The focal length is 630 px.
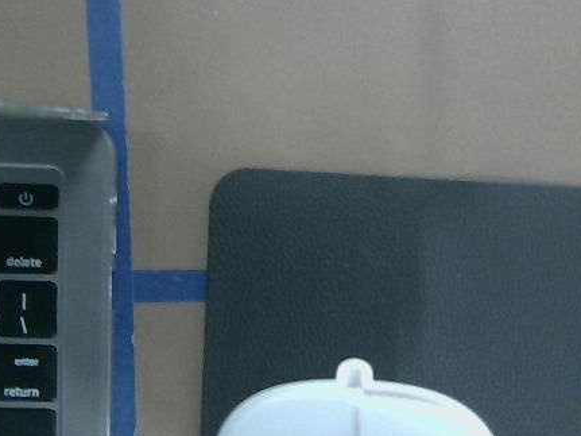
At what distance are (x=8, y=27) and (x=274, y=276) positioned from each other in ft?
0.348

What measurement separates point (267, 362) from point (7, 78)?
113 mm

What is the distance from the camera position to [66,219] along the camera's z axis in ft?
0.588

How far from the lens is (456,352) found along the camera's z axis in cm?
18.9

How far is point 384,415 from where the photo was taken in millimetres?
142

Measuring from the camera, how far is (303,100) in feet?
0.607

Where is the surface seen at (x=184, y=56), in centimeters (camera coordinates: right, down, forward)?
(-3.1, -4.7, 18.4)

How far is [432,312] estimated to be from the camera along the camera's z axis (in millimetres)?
188

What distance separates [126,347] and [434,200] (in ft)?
0.336

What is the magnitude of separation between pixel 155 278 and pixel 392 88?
9.1cm

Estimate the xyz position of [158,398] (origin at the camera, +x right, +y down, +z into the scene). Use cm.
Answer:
(-4.0, 5.5, 19.2)

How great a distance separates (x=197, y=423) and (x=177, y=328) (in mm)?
30

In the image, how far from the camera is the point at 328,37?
0.183m

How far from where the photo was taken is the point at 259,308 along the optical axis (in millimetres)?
189

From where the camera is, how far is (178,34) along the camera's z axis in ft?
0.602

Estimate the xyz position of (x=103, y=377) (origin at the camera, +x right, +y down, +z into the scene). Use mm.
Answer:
(-54, 46, 183)

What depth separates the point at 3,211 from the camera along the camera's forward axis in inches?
7.03

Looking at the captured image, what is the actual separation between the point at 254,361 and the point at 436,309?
5.7cm
